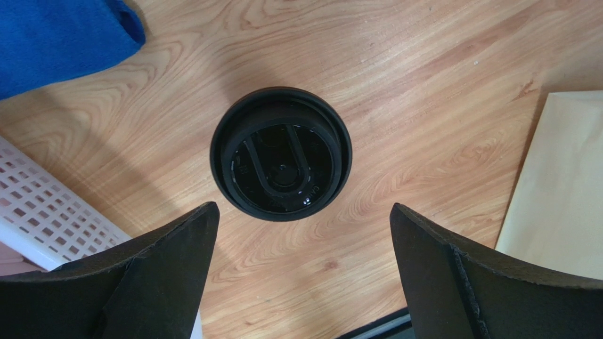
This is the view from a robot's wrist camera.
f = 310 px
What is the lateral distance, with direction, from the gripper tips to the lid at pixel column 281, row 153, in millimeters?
14 millimeters to the left
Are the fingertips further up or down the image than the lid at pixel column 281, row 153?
down
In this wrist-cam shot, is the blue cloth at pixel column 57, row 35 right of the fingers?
no
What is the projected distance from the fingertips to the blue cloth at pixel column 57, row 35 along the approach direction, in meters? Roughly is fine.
0.12 meters
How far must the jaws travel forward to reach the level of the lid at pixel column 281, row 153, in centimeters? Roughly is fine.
4 centimeters
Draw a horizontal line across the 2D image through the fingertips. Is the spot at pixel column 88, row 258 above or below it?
below
